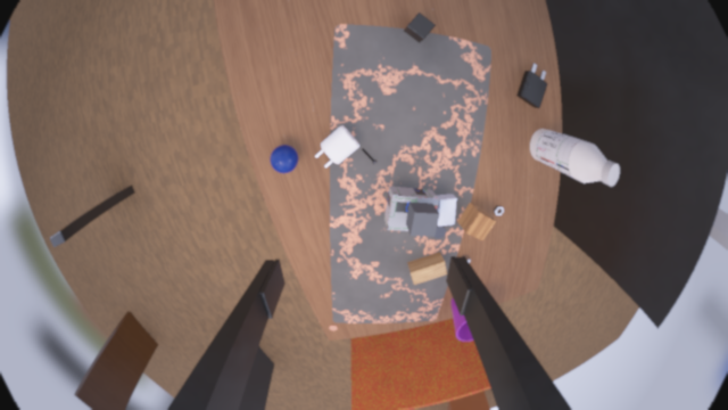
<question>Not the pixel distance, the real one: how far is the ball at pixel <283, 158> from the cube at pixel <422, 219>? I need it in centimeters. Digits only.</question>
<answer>19.5</answer>
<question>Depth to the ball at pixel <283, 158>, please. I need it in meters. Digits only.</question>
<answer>0.308</answer>
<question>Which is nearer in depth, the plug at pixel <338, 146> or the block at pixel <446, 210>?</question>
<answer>plug</answer>
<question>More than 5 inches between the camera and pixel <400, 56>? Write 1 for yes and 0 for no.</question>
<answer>1</answer>
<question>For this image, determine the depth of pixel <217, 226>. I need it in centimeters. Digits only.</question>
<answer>121.9</answer>
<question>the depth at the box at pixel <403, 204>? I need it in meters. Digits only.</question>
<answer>0.340</answer>
